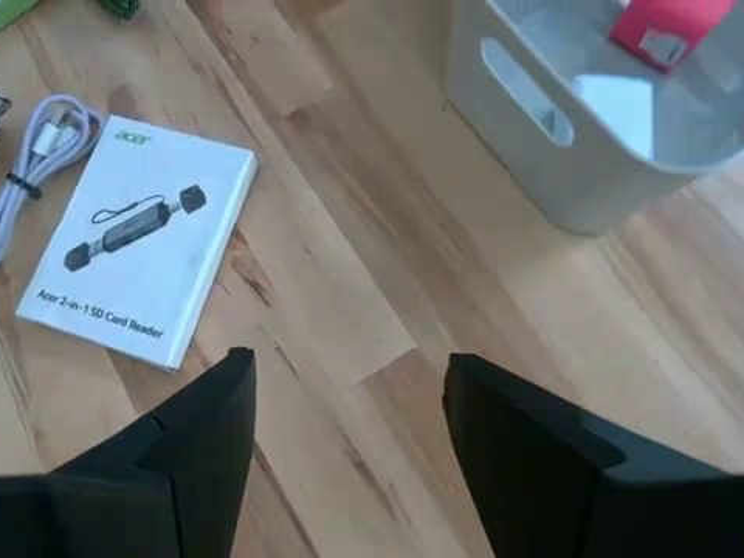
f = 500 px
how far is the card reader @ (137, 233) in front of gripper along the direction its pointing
14.7 cm forward.
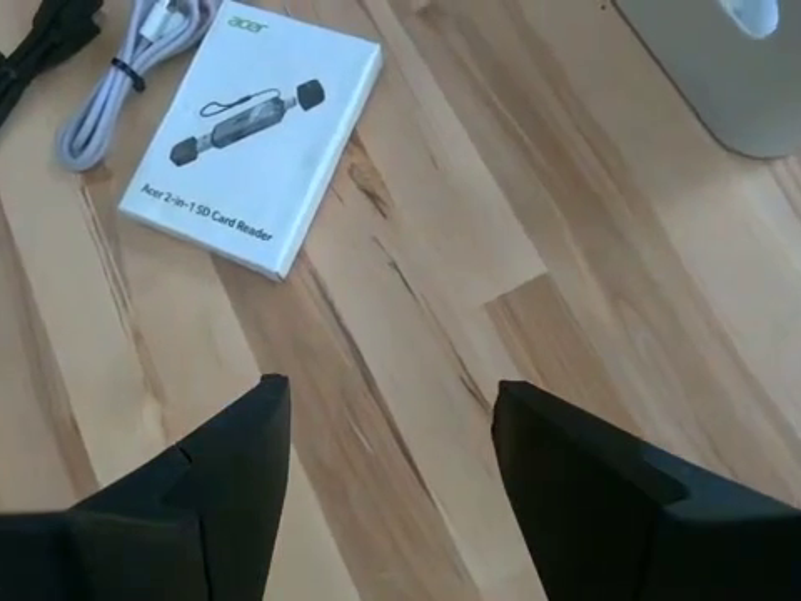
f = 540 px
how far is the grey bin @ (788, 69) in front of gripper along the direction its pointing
10.4 cm forward.
